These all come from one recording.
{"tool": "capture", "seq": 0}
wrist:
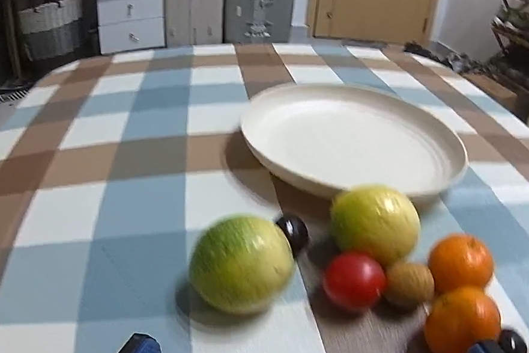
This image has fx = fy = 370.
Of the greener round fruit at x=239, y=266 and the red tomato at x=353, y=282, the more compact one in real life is the red tomato.
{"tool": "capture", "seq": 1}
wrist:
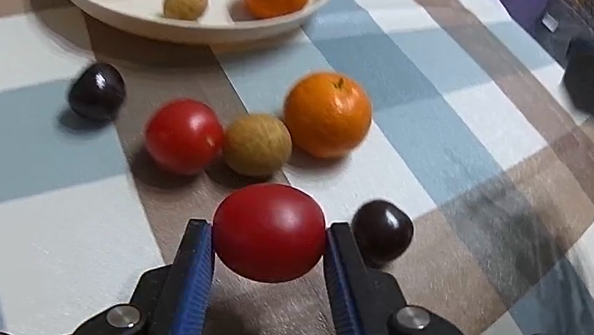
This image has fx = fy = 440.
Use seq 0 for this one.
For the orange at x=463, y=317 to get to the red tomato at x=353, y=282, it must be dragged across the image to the left.
